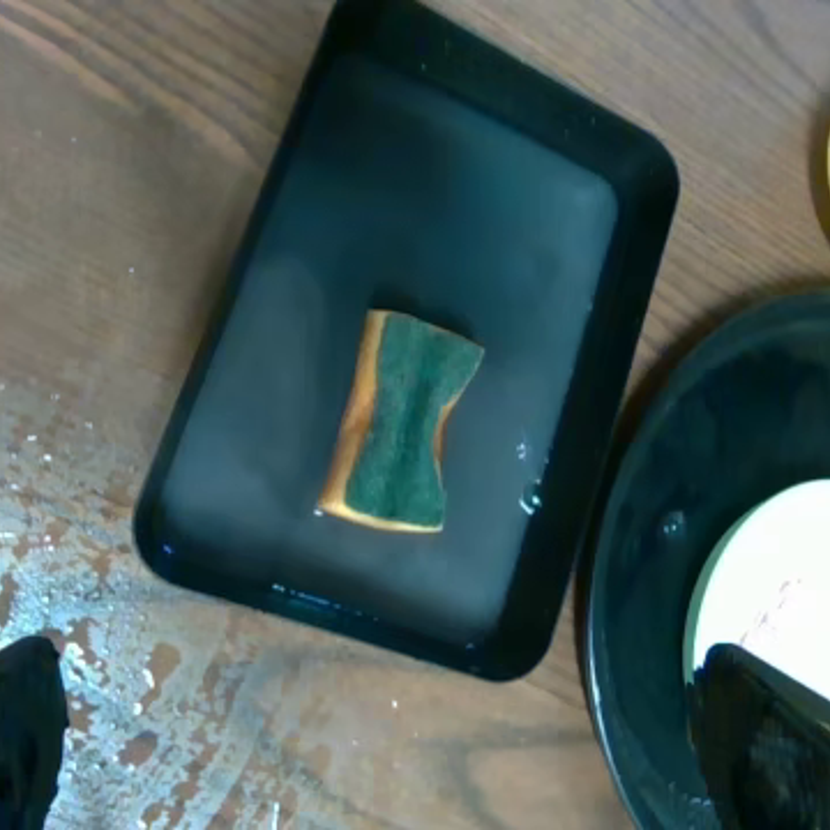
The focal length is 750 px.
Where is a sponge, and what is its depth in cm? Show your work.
Location: (416, 358)
Edges: (377, 526), (430, 325)
Span in pixels = √((430 - 377)² + (526 - 325)²) = 208 px
Actual span ≈ 9.0 cm
Distance = focal length × actual span / span in pixels = 750 × 9.0 / 208 = 32.5 cm
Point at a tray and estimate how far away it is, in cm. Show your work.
Location: (469, 204)
Edges: (325, 628), (514, 62)
Span in pixels = √((514 - 325)² + (628 - 62)²) = 597 px
Actual span ≈ 27.6 cm
Distance = focal length × actual span / span in pixels = 750 × 27.6 / 597 = 34.7 cm
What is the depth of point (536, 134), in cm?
38.1
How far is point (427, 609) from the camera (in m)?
0.35
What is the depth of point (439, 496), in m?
0.33
